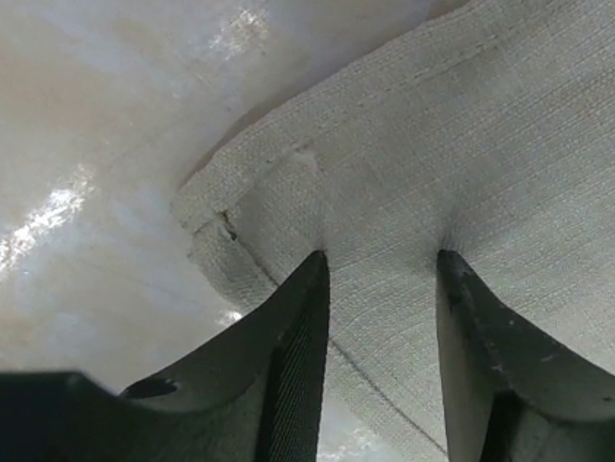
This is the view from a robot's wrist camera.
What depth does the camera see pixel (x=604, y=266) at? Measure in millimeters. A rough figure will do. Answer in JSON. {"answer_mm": 144}
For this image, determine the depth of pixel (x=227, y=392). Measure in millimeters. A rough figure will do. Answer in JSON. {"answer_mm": 72}
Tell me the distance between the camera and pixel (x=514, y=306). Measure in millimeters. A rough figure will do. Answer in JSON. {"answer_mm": 154}
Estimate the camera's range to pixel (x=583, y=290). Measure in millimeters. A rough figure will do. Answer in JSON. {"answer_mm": 149}
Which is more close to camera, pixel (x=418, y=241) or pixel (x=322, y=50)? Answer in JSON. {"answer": "pixel (x=322, y=50)"}
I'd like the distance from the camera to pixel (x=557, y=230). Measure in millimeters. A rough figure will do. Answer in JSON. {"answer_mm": 139}
